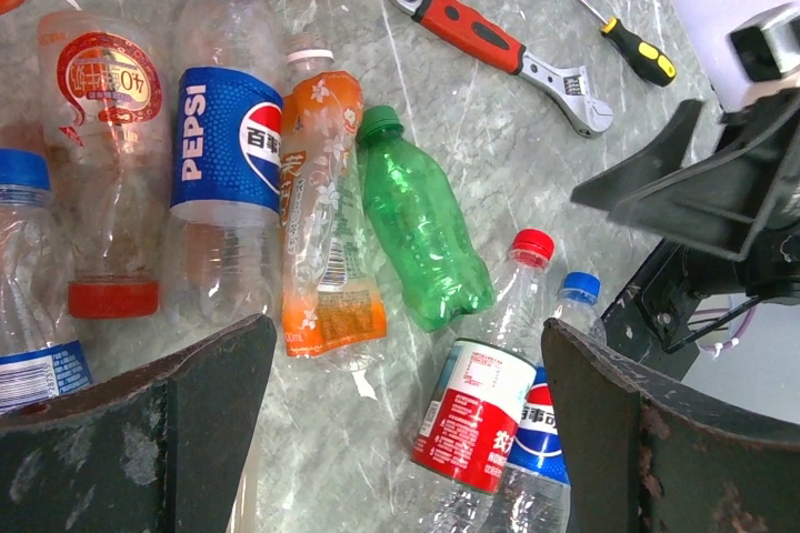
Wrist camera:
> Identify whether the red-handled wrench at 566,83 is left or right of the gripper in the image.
right
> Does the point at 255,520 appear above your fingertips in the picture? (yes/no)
No
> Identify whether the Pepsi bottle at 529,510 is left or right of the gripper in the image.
right
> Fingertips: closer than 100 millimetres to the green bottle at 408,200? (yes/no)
No
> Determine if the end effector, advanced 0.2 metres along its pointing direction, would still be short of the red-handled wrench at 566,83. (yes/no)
Yes
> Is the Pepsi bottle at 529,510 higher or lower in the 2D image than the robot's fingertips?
Lower
